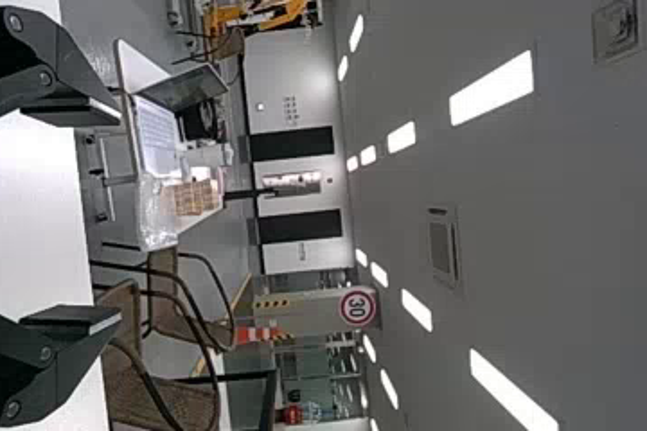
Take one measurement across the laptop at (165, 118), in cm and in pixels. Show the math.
True span ≈ 29.5 cm
Edges: (144, 158), (193, 68)
Span in pixels = √((193 − 144)² + (158 − 68)²) = 102 px
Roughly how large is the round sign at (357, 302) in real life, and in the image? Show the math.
True span ≈ 43.4 cm
Edges: (357, 291), (357, 325)
Span in pixels = 325 − 291 = 34 px
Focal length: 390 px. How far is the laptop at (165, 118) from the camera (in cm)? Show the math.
Depth = focal length × true span / span in pixels = 390 × 29.5 / 102 = 112.8 cm
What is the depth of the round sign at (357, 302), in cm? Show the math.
Depth = focal length × true span / span in pixels = 390 × 43.4 / 34 = 497.8 cm
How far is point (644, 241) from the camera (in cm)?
180.4
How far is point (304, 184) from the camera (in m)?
9.10
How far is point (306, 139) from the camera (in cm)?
896.4
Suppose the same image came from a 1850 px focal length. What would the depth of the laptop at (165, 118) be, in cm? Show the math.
Depth = focal length × true span / span in pixels = 1850 × 29.5 / 102 = 535.0 cm
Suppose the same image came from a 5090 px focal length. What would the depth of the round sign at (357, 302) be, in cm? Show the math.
Depth = focal length × true span / span in pixels = 5090 × 43.4 / 34 = 6497.2 cm
